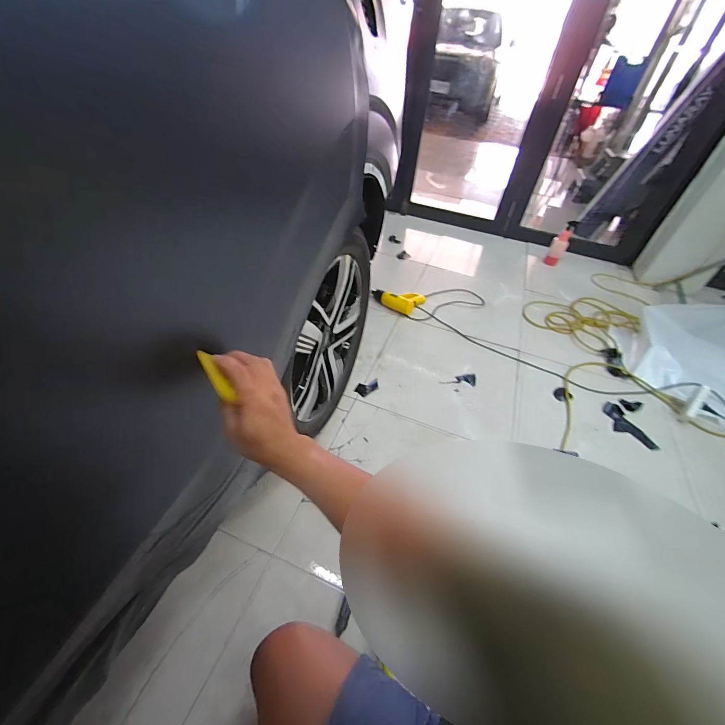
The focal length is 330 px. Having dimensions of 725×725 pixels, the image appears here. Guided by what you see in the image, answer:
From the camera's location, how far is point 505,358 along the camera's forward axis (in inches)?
61.06

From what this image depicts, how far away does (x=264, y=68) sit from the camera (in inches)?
15.63

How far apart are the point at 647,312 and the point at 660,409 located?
31.57 inches

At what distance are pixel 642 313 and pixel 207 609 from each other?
2347mm

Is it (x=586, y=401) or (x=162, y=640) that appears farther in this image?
(x=586, y=401)

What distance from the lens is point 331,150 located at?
489 millimetres

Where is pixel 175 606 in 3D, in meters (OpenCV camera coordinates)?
(-0.459, 0.599, 0.820)

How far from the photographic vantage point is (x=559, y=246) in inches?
87.04

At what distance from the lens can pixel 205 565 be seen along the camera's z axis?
87.7 centimetres

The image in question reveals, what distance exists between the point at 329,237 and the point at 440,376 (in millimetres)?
1017

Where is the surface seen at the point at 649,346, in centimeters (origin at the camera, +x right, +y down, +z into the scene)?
(136.2, -7.8, 158.6)

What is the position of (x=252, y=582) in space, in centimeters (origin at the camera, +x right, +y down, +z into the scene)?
(-29.3, 58.6, 89.2)

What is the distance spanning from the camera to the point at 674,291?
6.631ft

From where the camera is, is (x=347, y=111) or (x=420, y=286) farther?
(x=420, y=286)

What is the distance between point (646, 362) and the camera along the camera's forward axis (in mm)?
1603

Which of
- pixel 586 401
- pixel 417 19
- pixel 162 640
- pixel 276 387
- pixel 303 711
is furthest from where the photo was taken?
pixel 417 19

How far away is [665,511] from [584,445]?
0.287 m

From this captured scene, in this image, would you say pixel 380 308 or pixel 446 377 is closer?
pixel 446 377

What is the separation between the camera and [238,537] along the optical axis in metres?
0.926

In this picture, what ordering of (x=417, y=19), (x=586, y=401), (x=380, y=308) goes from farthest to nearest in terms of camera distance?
(x=417, y=19) > (x=380, y=308) > (x=586, y=401)

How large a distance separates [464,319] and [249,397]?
1685 mm

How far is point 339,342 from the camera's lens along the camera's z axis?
1166 mm

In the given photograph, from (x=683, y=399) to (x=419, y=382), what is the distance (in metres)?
1.093
